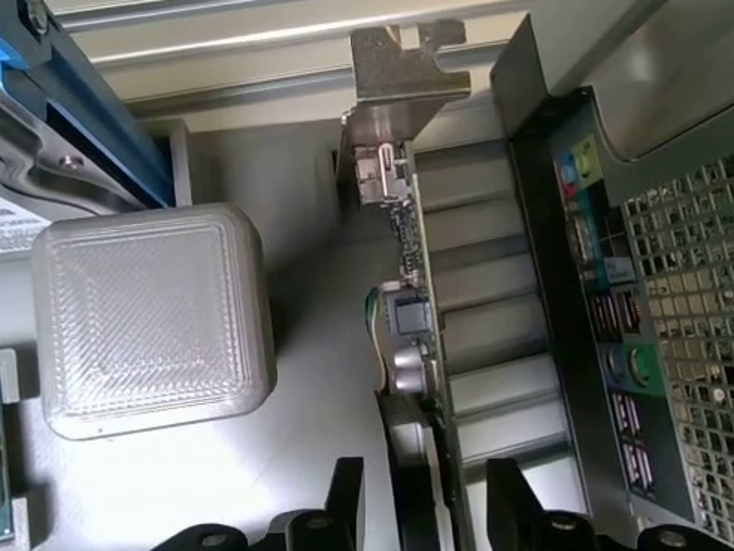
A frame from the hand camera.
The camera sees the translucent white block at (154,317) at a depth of 78 mm.
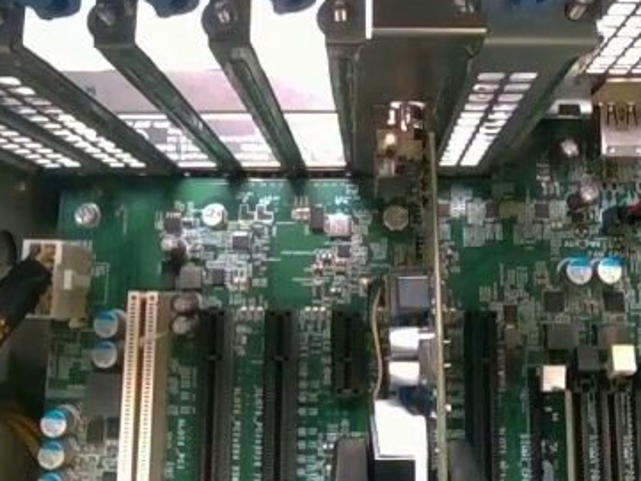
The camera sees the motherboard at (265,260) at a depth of 225 mm.
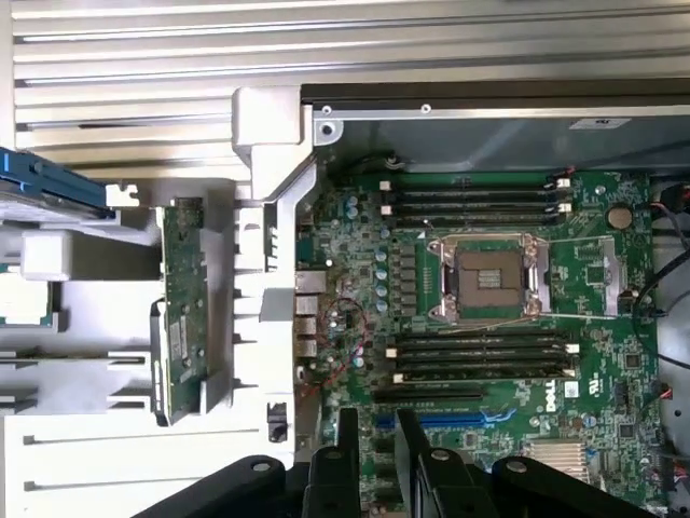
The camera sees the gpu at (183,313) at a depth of 309 mm.
